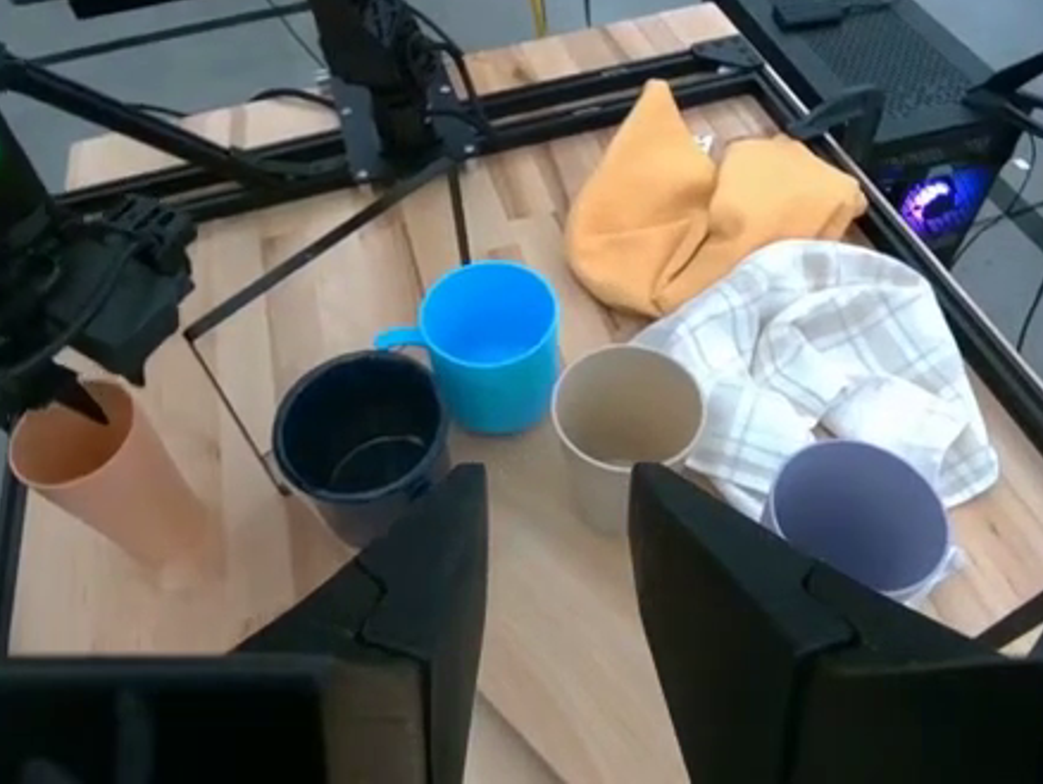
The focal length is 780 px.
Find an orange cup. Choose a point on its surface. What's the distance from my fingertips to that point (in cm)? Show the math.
Where the fingertips would meet: at (571, 494), depth ≈ 10.9 cm
Orange cup: at (98, 473), depth ≈ 44.1 cm
Ahead = object depth - fingertip depth = 44.1 - 10.9 = 33.2 cm
Right of the fingertips ≈ -23.7 cm
Down from the fingertips ≈ 4.5 cm
Straight-line distance = sqrt(ahead^2 + right^2 + down^2) = sqrt(33.2^2 + (-23.7)^2 + 4.5^2) = 41.0 cm
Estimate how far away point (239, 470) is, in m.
0.588
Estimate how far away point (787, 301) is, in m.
0.583
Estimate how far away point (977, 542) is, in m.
0.511
